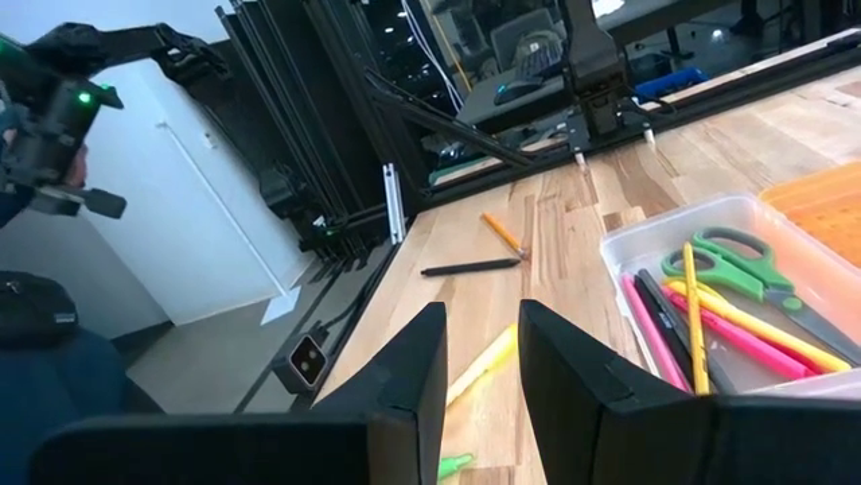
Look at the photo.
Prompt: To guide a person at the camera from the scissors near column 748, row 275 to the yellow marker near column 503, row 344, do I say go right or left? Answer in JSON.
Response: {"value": "left"}

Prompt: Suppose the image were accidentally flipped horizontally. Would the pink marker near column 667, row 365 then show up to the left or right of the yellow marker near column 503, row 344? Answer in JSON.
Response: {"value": "left"}

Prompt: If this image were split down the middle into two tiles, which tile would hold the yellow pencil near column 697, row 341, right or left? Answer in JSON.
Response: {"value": "right"}

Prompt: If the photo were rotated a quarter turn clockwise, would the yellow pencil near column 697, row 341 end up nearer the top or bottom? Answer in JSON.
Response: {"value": "bottom"}

